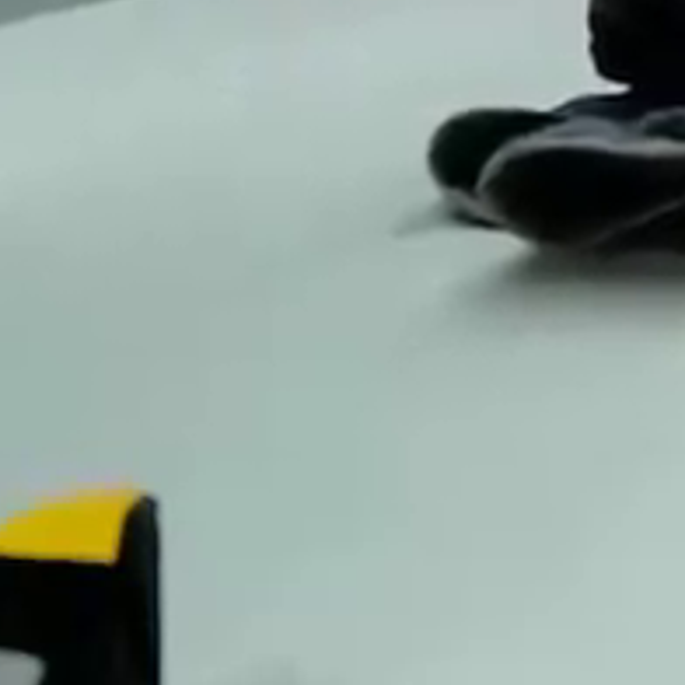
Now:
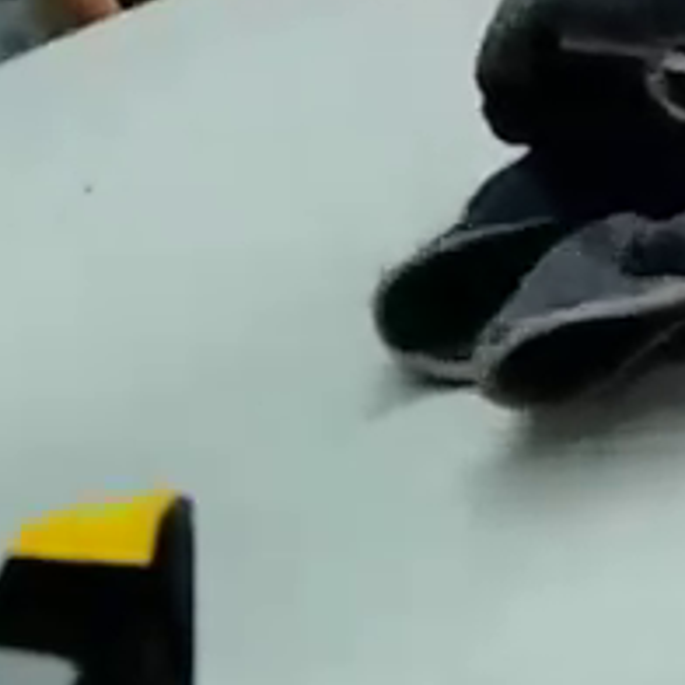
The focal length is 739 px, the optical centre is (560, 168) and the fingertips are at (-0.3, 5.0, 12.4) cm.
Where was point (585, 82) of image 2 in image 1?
[670, 25]
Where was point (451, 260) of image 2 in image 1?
[498, 118]
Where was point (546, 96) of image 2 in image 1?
[634, 28]
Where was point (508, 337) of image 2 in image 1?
[508, 150]
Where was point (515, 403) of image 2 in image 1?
[522, 232]
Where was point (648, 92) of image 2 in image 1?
out of view
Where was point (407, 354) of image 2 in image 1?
[447, 190]
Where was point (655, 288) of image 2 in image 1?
[644, 141]
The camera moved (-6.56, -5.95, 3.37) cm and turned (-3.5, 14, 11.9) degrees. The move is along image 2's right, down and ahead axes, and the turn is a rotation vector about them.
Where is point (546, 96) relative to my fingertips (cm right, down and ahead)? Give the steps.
Match in image 1: (634, 28)
Lens distortion: small
With the camera's turn undone = (634, 28) rotated by (3.5, -14, -11.9) degrees = (417, -15)
Disparity in x = 417 - 546 = -129 px
Pixels from centre = 417 - 560 = -143 px
Depth = (focal length * move right - pixels from centre * move ahead) / disparity = (739 * (-6.56) - (-143) * 3.37) / (-129) = (-4847.84 - (-481.91)) / (-129) = -4365.93 / (-129) = 33.8 cm
Right of the camera = (x - centre x) * depth / focal length = (546 - 560) * 33.8 / 739 = -0.6 cm
Down from the camera = (y - centre y) * depth / focal length = (96 - 168) * 33.8 / 739 = -3.3 cm
Offset = (right, down, depth) - fingertips = (-0.6, -3.3, 33.8) - (-0.3, 5.0, 12.4) = (-0.3, -8.3, 21.4) cm
Would closing now pinch that exact spot? no
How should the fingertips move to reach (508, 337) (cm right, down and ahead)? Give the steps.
Match in image 1: (508, 150)
Lens distortion: small
With the camera's turn undone = (508, 150) rotated by (3.5, -14, -11.9) degrees = (313, 134)
Disparity in y = 134 - 337 = -203 px
Pixels from centre = 134 - 168 = -34 px
Depth = (focal length * move down - pixels from centre * move ahead) / disparity = (739 * (-5.95) - (-34) * 3.37) / (-203) = (-4397.05 - (-114.58)) / (-203) = -4282.47 / (-203) = 21.1 cm
Right of the camera = (x - centre x) * depth / focal length = (508 - 560) * 21.1 / 739 = -1.5 cm
Down from the camera = (y - centre y) * depth / focal length = (337 - 168) * 21.1 / 739 = 4.8 cm
Offset = (right, down, depth) - fingertips = (-1.5, 4.8, 21.1) - (-0.3, 5.0, 12.4) = (-1.2, -0.2, 8.7) cm
Would closing now pinch that exact spot? no
